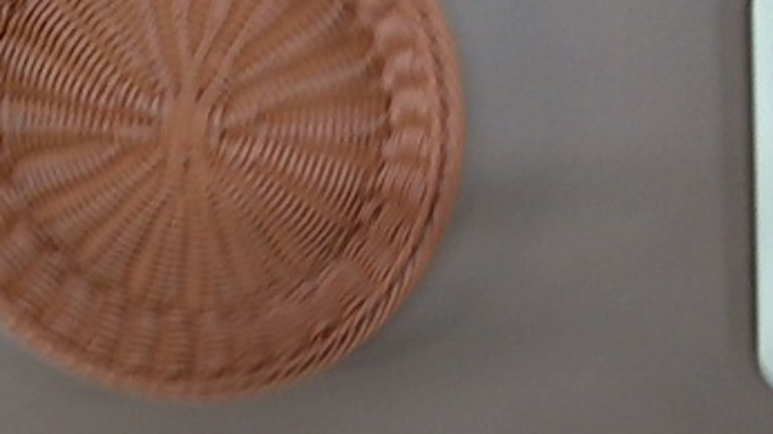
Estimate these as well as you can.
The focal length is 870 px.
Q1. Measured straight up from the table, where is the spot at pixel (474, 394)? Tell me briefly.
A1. Its height is 0.0 centimetres.

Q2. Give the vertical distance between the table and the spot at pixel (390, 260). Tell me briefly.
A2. It's 4.5 centimetres up.

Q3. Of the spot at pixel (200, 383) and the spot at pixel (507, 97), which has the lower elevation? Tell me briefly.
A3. The spot at pixel (507, 97) is lower.

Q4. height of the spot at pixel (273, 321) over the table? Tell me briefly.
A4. Its height is 2.7 centimetres.

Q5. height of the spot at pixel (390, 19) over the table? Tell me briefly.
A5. It's 3.6 centimetres up.

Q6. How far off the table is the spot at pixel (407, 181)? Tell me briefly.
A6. It's 3.4 centimetres up.

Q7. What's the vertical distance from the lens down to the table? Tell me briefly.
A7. The camera is at 50.3 centimetres.

